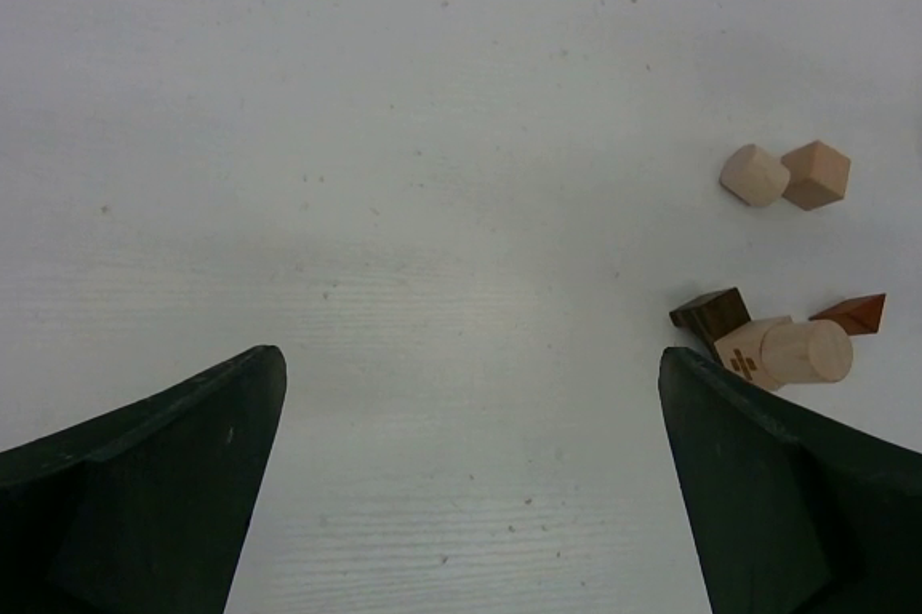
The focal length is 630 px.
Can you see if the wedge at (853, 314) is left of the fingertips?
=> No
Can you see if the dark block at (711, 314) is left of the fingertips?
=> No
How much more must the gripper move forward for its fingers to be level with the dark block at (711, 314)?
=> 5.3 inches.
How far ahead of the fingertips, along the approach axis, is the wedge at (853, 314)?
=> Looks like 6.3 inches.
